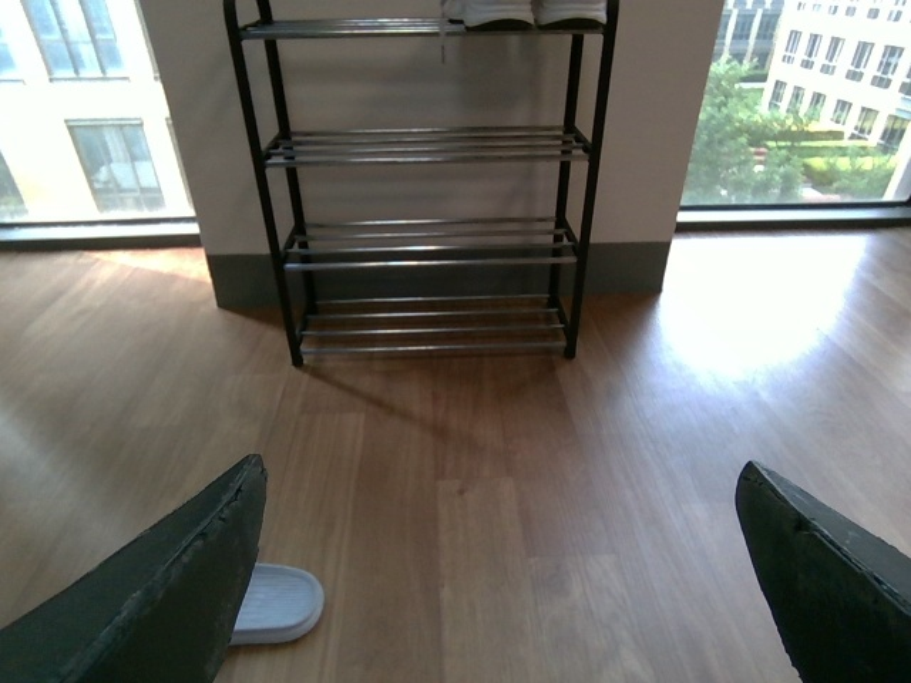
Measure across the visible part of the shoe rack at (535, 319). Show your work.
Actual size ~ 53.5 cm
Opposite edges: (256, 182), (597, 182)
Apparent size = 597 - 256 = 341 px
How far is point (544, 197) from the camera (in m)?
1.143
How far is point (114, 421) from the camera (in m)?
0.866
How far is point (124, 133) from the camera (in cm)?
135.9
